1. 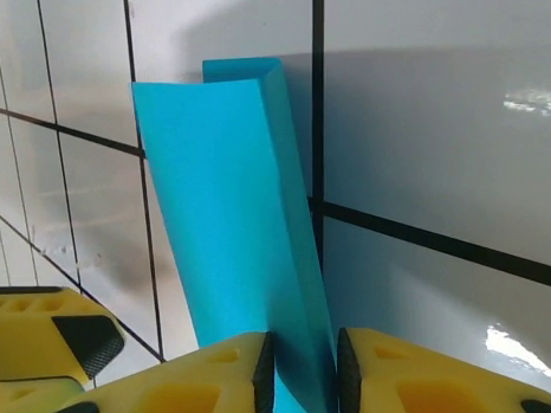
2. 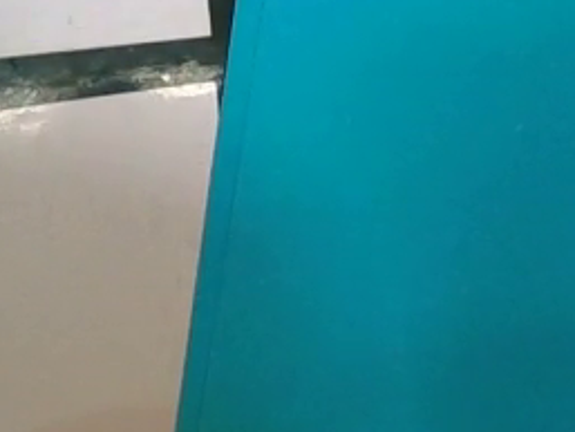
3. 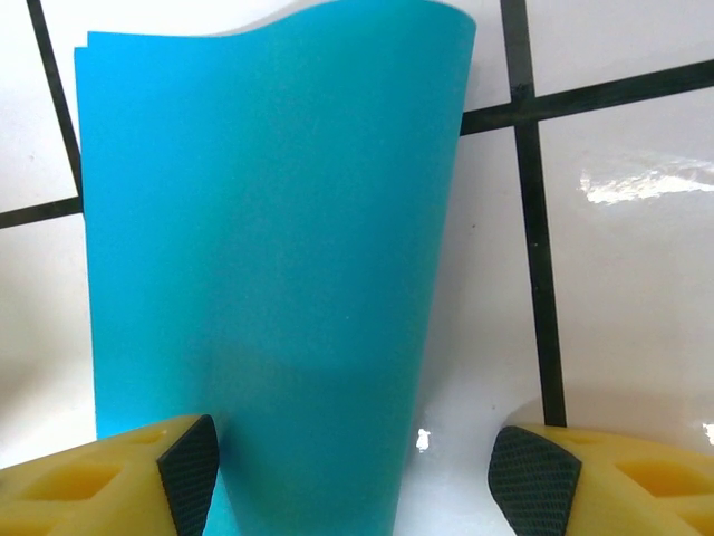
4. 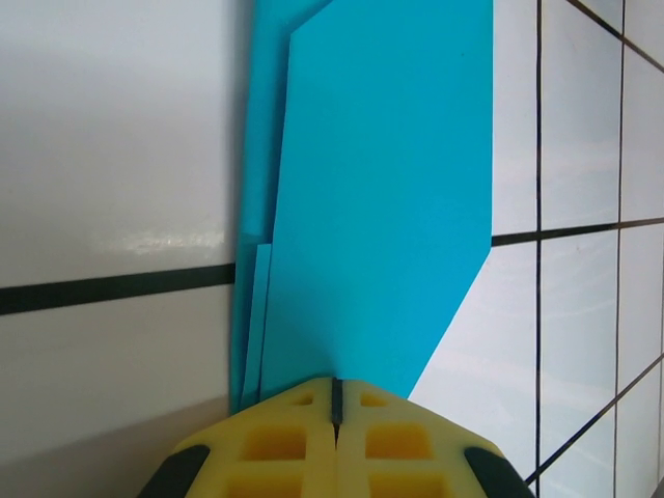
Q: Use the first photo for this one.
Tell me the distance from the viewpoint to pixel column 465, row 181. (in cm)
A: 9.3cm
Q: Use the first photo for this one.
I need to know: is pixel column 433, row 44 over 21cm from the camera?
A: No
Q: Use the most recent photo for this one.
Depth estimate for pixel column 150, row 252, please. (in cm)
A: 7.1cm
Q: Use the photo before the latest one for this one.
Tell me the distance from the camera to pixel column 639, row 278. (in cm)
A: 7.2cm
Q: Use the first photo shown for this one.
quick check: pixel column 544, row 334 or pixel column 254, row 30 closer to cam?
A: Pixel column 544, row 334
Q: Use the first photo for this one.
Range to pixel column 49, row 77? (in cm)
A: 25.8cm
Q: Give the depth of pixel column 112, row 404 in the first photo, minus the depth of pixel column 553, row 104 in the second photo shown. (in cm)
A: -3.3cm
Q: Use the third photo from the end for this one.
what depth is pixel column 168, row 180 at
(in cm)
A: 8.0cm
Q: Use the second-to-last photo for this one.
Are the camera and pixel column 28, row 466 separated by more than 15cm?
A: No
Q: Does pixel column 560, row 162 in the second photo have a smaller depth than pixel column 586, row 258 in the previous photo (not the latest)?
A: No
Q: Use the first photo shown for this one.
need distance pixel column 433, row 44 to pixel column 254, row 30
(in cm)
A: 5.5cm
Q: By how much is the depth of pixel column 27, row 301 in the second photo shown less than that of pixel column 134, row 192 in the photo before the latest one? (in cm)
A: 2.0cm
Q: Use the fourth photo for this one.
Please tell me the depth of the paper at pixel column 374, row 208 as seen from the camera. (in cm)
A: 10.2cm
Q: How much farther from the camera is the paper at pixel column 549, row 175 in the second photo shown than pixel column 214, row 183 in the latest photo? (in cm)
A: 2.3cm
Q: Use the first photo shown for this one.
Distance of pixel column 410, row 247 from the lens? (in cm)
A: 10.6cm
